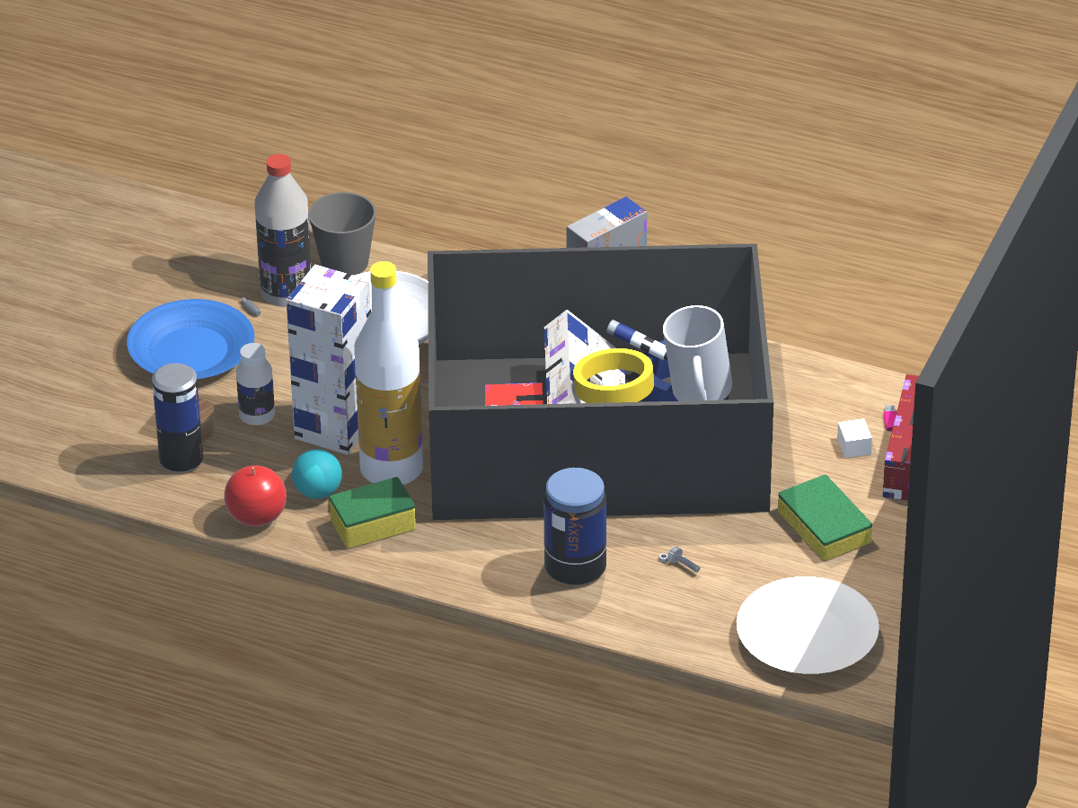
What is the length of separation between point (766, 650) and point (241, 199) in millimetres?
1980

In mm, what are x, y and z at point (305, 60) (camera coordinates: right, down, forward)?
(-379, -558, 6783)

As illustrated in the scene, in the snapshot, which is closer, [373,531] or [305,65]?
[373,531]

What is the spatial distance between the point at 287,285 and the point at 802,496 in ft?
2.443

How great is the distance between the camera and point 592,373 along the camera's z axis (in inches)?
196.78

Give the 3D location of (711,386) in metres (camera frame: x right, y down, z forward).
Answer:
(0.206, -0.021, 4.997)

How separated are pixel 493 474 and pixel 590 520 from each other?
0.167 m

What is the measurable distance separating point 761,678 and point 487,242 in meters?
1.796

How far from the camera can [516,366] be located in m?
5.158

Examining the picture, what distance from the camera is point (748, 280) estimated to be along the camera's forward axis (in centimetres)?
510.0

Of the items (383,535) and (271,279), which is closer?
(383,535)

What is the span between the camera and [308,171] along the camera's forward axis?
6.553m

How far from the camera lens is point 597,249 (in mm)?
5066

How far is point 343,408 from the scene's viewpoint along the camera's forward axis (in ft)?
16.377

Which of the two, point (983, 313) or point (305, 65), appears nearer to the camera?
point (983, 313)

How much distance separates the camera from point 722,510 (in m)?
4.948

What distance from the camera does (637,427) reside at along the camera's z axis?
4.862 meters
